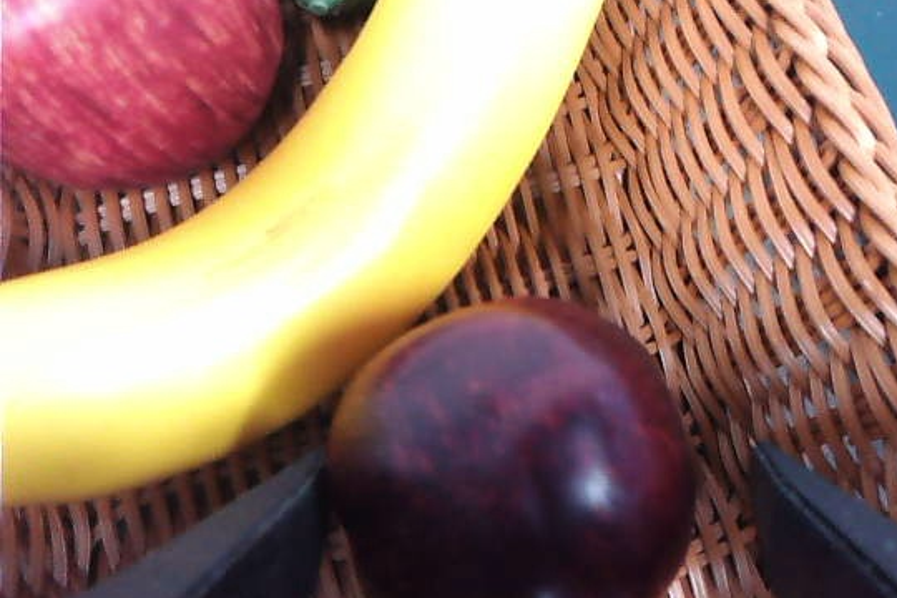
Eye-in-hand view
Input: Suppose the photo fades out column by column, beginning on the left. Is the apple gone before the middle of the picture?
Output: Yes
Input: To set a sponge in the opposite half of the image from the apple, should the robot put it in the left or right half?
Output: Right
Input: If the image were flipped left-to-right, on which side of the banana would the plum be, left or right?
Output: Left
Input: If a printer prints this photo starting from its top edge, which of the plum or the banana gets printed first?
Output: The banana
Input: To start with the rightmost of the two items in the image, which should the arm pick up, the plum or the banana?
Output: The plum
